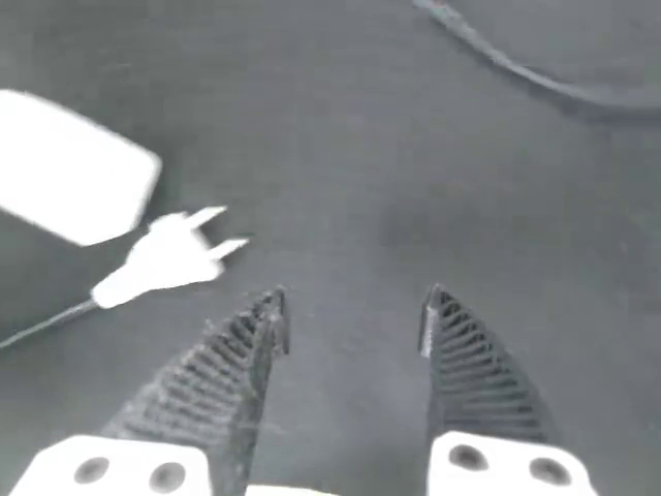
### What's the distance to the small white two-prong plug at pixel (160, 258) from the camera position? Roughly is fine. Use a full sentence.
From where the picture was taken, the small white two-prong plug at pixel (160, 258) is about 6 inches away.

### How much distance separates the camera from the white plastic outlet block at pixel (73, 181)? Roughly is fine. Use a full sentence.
The distance from the camera to the white plastic outlet block at pixel (73, 181) is 6 inches.

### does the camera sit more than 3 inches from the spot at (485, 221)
Yes

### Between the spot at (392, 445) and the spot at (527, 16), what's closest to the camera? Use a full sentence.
Between the spot at (527, 16) and the spot at (392, 445), the nearer to the camera turns out to be the spot at (527, 16).

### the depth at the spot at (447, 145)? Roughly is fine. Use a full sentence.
The spot at (447, 145) appears at a camera distance of 6 inches.

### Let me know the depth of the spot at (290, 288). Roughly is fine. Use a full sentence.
The spot at (290, 288) lies at roughly 6 inches from the camera.

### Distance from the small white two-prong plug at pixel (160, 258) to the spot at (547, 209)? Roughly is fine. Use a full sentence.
The spot at (547, 209) and the small white two-prong plug at pixel (160, 258) sit about 5 inches from each other.

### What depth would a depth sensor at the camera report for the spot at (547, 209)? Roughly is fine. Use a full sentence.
Measured from the camera, the spot at (547, 209) is 6 inches away.

